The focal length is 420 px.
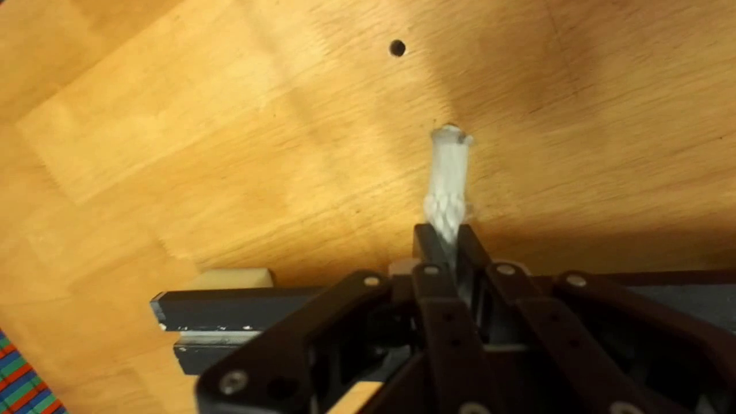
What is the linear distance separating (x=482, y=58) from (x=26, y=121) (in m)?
0.349

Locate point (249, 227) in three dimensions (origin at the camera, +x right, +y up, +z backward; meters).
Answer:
(-0.091, -0.014, -0.321)

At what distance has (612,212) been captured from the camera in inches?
9.75

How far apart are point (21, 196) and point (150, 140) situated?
15.8 centimetres

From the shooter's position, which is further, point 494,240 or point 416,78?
point 494,240

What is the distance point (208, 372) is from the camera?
0.087m

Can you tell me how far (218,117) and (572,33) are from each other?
22.3cm

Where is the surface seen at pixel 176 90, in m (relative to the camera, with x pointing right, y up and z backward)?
(-0.133, 0.082, -0.290)

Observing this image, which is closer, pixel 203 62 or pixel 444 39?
pixel 444 39

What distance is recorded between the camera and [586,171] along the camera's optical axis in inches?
9.54

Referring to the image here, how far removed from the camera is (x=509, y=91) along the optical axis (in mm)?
237

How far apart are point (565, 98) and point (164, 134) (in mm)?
268

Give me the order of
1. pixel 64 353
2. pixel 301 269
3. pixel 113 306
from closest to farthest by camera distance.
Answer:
pixel 301 269, pixel 113 306, pixel 64 353

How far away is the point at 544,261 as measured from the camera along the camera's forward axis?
10.64 inches

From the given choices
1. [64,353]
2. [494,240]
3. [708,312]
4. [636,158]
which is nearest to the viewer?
[708,312]

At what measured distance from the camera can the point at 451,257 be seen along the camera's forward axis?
0.159 metres

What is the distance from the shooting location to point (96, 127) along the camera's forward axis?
32.0 cm

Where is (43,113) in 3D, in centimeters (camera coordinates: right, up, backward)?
(-25.2, 7.4, -32.7)

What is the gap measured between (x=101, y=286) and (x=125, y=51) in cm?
22.0

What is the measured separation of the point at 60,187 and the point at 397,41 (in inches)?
12.03

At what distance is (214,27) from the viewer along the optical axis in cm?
26.7

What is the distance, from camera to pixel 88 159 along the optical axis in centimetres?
33.4
